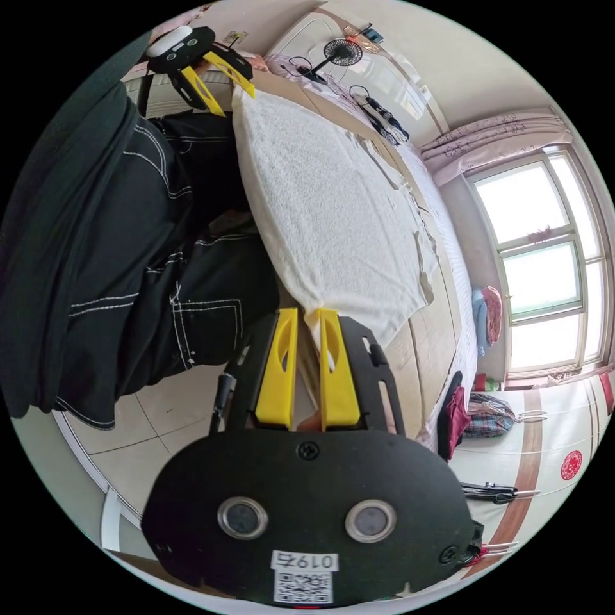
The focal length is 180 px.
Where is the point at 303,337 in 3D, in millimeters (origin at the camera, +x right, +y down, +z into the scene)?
(-7, 38, 279)

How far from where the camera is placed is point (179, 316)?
8.84 inches

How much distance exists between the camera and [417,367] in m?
0.513

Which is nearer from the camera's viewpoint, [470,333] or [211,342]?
[211,342]

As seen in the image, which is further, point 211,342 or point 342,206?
point 342,206

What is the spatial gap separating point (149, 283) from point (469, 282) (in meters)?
3.414

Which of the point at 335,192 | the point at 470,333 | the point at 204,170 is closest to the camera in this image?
the point at 204,170

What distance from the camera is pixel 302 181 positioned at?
0.321m

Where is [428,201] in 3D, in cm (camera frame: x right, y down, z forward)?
(118.9, -110.6, 134.9)

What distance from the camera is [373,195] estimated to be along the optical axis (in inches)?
19.42

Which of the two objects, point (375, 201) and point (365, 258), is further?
point (375, 201)

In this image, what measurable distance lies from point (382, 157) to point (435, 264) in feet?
2.098

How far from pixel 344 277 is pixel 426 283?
1.507 feet

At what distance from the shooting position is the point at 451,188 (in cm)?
199.7

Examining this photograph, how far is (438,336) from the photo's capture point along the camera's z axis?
0.688m

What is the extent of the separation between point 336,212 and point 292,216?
0.130 metres

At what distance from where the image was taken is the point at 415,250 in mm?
627

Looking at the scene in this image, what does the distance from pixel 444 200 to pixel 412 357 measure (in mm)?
3260

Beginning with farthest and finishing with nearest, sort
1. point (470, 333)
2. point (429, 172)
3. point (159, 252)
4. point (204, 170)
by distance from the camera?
point (429, 172) > point (470, 333) > point (204, 170) > point (159, 252)

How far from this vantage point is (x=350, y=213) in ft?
1.299

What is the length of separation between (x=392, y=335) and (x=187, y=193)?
0.559 m

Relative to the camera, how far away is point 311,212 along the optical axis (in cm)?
32.3

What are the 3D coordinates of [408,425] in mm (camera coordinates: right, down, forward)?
(318, 357, 458)
